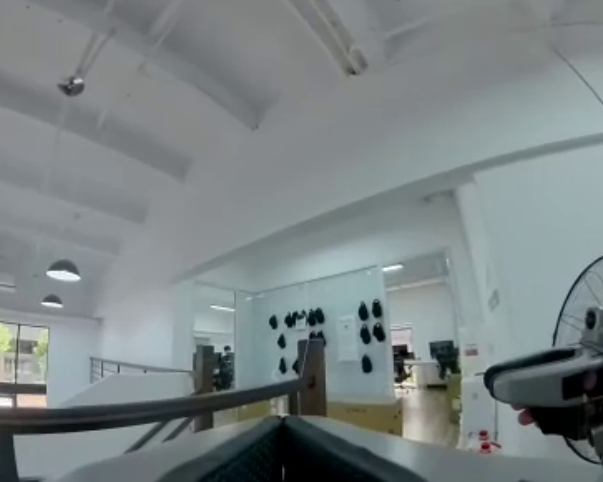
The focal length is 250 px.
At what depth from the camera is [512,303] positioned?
1074mm

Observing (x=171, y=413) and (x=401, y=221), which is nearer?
(x=171, y=413)

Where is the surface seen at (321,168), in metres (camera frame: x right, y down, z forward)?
(0.153, -0.552, 1.938)

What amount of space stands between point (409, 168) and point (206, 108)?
2.172 m

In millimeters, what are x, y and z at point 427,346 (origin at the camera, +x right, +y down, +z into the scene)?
(3191, 2481, 5541)

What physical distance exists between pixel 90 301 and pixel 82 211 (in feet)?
9.433

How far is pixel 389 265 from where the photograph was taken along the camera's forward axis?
339.0 cm

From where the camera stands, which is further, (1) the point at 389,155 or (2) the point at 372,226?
(2) the point at 372,226

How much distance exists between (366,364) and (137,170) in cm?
411.9

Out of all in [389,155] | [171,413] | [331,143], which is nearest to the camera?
[171,413]

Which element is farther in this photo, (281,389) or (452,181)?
(452,181)

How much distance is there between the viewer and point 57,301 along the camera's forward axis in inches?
151.65

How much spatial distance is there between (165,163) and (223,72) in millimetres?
1547

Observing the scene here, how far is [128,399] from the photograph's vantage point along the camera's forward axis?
1550mm

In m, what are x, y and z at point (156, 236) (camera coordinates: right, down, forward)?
(-2.139, -0.130, 3.428)

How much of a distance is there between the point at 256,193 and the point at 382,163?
3.734 ft

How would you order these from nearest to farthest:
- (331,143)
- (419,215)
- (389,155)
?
1. (389,155)
2. (331,143)
3. (419,215)

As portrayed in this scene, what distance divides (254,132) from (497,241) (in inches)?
94.51

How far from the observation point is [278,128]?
2.422m

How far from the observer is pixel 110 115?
7.614ft

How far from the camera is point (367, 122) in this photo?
1.828 m

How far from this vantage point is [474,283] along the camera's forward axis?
269.4 centimetres

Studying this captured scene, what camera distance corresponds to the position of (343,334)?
10.935 feet
